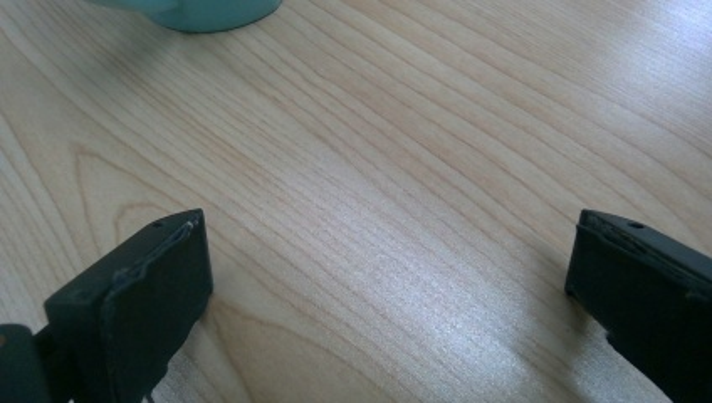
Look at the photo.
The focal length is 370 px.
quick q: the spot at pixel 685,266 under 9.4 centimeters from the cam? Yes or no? Yes
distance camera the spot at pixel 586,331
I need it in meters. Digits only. 0.091
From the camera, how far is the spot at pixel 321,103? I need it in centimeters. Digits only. 12.5
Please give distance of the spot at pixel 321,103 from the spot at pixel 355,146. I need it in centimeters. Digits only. 2.1
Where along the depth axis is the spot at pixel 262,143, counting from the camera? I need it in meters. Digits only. 0.118
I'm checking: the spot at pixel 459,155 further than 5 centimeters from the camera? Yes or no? Yes
